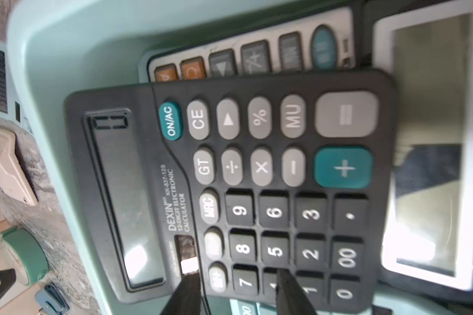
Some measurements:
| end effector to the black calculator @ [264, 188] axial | 3.4 centimetres |
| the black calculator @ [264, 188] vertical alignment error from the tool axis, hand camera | up by 1.8 centimetres |
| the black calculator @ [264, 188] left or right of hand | right |
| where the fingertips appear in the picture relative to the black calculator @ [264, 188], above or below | below |
